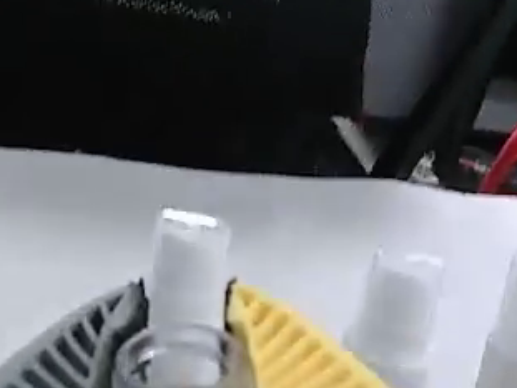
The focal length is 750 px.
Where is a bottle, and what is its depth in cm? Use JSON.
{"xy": [391, 333], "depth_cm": 18.5}
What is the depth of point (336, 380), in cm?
10.1
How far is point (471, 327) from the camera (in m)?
0.413
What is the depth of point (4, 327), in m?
0.332
